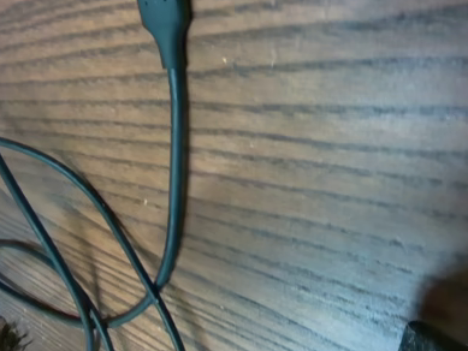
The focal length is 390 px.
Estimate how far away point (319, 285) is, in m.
0.113
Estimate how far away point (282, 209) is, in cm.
11.2
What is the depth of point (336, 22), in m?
0.089
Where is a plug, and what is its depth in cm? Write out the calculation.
Position in the image: (165, 5)
Opposite edges: (144, 27), (189, 21)
Size in the image = sqrt((189 - 144)**2 + (27 - 21)**2) = 45 px
True size ~ 1.3 cm
Depth = focal length * true size / size in the image = 390 * 1.3 / 45 = 11.3 cm
